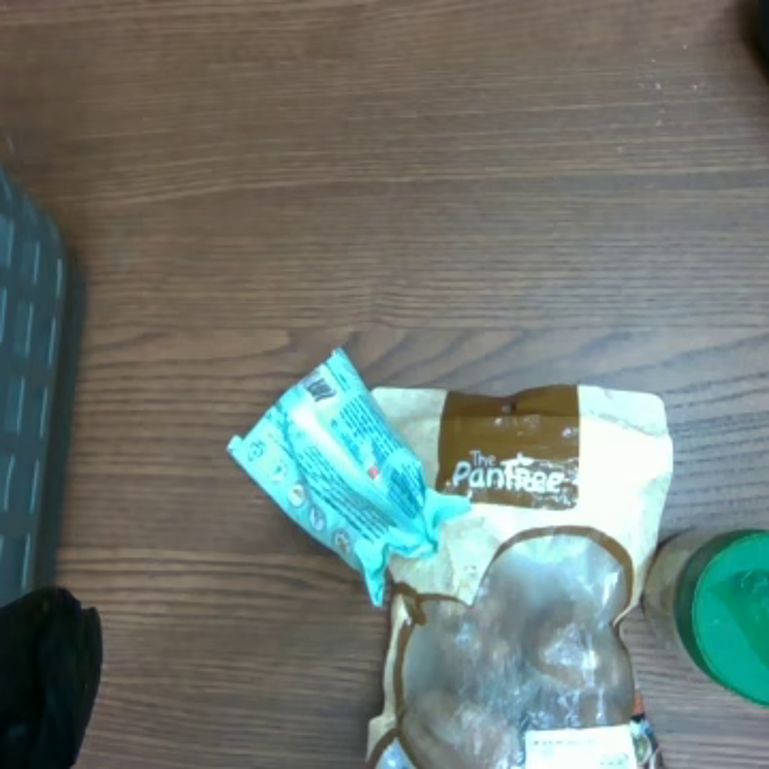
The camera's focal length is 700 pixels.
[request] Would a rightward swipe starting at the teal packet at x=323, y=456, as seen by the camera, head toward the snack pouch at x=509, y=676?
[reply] Yes.
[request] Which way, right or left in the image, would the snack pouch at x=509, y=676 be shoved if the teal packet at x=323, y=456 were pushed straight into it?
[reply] Right.
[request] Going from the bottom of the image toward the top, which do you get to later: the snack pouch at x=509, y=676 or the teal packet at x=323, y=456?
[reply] The teal packet.
